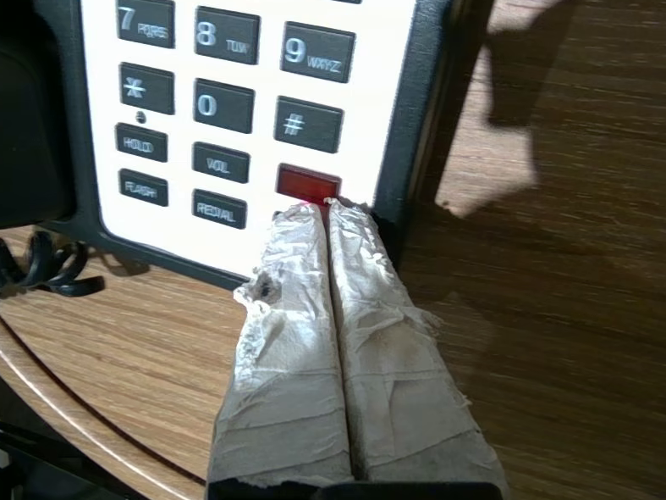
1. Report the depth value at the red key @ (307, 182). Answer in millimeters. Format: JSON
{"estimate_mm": 117}
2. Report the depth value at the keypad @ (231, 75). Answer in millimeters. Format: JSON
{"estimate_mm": 109}
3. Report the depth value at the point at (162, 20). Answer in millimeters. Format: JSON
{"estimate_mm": 106}
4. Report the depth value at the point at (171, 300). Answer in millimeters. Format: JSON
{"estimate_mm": 179}
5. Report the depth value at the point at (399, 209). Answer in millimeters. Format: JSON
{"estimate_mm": 115}
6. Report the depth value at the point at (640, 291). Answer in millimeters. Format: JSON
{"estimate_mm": 134}
